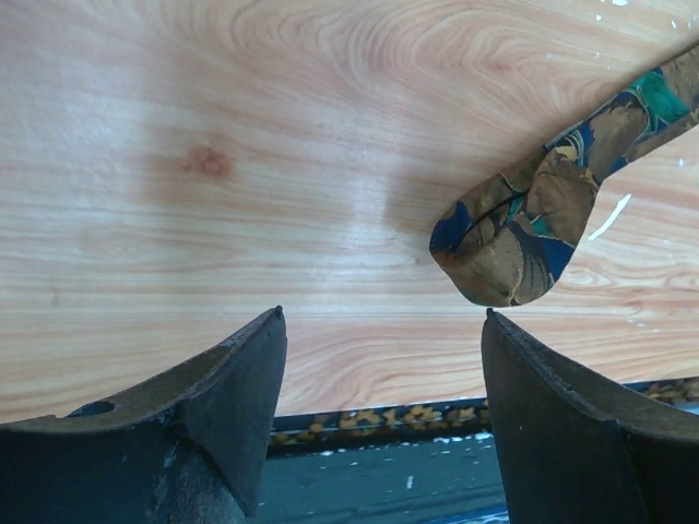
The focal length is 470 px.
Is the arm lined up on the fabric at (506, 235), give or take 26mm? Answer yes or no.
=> no
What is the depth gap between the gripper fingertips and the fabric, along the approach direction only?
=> approx. 44mm
